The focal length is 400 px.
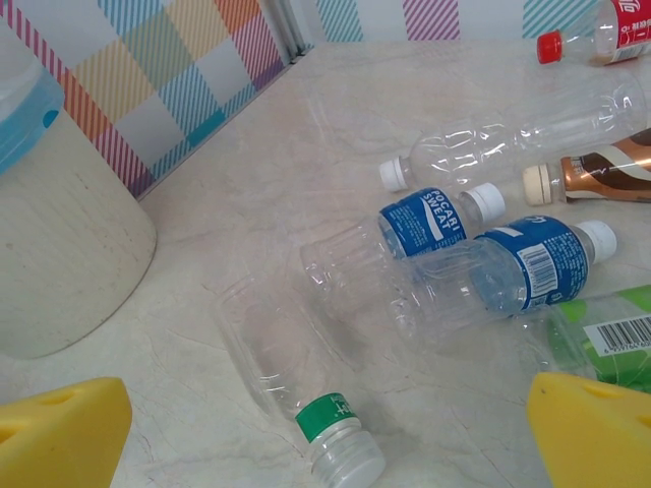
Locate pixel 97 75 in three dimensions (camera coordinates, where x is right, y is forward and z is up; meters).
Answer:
(-0.317, 0.562, 0.241)

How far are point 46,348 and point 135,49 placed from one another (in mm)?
439

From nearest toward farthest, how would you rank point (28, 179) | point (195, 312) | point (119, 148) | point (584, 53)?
point (28, 179) → point (195, 312) → point (584, 53) → point (119, 148)

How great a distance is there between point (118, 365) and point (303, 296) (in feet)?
0.62

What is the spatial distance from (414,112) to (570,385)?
45.4 cm

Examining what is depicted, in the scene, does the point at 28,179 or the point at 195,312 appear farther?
the point at 195,312

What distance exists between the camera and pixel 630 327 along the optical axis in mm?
199

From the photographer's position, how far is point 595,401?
73 mm

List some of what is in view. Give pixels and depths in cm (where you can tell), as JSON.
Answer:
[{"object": "clear green-capped bottle", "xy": [290, 360]}, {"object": "blue-labelled Pocari Sweat bottle", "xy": [437, 218], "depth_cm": 28.5}]

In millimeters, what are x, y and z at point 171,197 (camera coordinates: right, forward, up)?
(-204, 545, 65)

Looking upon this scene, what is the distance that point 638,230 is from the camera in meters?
0.29

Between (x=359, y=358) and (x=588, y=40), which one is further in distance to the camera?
(x=588, y=40)

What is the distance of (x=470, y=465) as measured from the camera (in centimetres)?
23.3

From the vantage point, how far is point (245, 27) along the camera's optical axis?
0.72m

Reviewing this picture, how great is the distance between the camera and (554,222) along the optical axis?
0.840ft

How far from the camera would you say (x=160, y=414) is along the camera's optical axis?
325 mm

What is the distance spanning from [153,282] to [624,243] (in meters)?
0.44

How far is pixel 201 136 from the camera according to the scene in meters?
0.71
